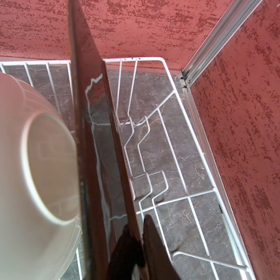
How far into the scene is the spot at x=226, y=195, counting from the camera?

40.4 cm

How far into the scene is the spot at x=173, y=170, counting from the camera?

32.6 cm

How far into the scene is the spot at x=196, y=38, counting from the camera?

38.5 cm

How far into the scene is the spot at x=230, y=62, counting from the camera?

37.4 cm

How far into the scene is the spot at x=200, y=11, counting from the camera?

32.6 cm

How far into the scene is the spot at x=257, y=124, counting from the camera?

32.9 cm

